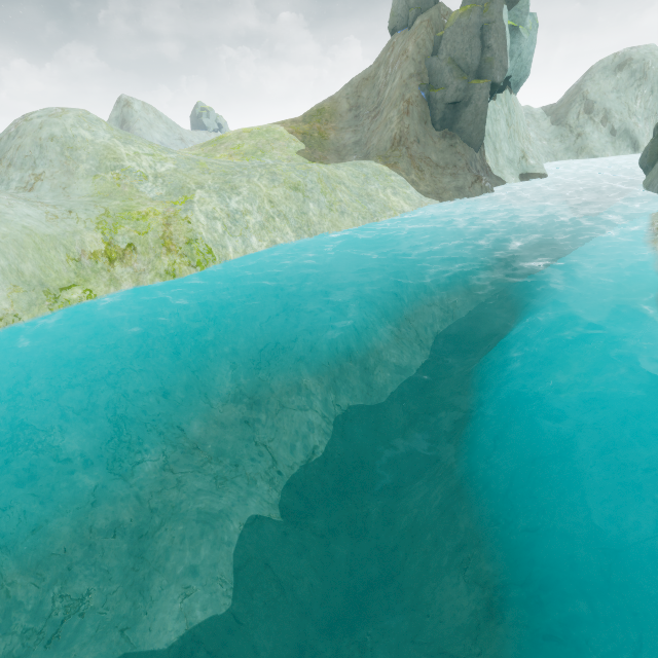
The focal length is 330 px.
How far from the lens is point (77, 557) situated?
9406 mm

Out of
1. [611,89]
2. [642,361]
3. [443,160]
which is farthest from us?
[611,89]

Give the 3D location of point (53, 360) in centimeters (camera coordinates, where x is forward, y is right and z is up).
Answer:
(1196, -1000, -114)

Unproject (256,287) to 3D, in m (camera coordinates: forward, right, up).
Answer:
(17.34, -3.82, 2.20)

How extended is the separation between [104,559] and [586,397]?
14210 millimetres

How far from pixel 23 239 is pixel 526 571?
1998 centimetres

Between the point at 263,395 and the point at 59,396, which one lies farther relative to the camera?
the point at 263,395

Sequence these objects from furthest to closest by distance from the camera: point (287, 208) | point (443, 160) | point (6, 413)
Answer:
point (443, 160), point (287, 208), point (6, 413)

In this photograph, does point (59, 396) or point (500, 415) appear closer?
point (500, 415)

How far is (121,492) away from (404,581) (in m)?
9.63

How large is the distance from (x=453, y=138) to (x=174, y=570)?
34840mm

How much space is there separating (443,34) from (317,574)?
123ft

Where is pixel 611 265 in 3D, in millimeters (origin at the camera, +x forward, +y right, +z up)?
(13719, 11768, 2637)

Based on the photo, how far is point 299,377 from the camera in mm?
15141

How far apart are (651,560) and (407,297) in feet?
50.3

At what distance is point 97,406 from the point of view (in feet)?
38.1

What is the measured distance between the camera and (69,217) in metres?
15.0

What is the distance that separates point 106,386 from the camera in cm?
1208

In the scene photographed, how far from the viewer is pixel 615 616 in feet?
19.1

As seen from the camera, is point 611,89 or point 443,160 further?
point 611,89

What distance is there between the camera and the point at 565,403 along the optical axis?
29.0ft

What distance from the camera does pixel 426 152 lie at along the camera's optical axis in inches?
1139

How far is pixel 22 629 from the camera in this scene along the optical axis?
8.55 m
